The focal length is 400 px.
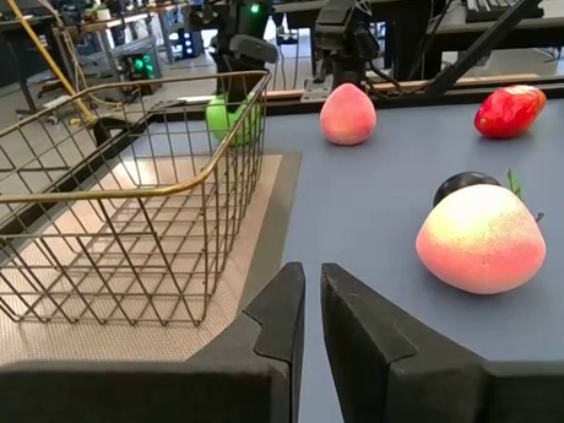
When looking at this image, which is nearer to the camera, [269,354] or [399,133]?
[269,354]

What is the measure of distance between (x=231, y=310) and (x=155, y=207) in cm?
21.0

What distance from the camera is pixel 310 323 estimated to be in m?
0.291

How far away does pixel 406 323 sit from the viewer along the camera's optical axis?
0.071m

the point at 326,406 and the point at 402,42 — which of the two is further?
the point at 402,42

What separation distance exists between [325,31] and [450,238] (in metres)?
0.481

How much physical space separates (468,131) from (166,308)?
0.485m

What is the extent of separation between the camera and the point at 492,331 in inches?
10.60

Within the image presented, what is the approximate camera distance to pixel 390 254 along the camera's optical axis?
0.351m

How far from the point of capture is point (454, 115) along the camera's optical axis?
2.105ft

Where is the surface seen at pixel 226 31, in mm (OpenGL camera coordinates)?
(-75, 241, -533)

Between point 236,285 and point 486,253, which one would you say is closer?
point 486,253

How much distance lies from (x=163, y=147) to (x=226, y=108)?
0.530ft

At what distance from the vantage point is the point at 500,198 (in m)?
0.273

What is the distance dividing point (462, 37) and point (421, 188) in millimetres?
751

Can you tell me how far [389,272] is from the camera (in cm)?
33.0

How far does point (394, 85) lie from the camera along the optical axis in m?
0.720

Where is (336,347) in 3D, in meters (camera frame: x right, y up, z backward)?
(0.012, -0.030, -0.088)

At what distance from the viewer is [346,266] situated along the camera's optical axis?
34.2cm

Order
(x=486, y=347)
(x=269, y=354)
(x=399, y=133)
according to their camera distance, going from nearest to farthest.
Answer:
(x=269, y=354) < (x=486, y=347) < (x=399, y=133)

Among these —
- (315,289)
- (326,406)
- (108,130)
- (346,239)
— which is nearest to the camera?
(326,406)

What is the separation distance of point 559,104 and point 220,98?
0.538 m

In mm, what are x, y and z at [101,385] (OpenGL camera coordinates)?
(-16, -15, -34)
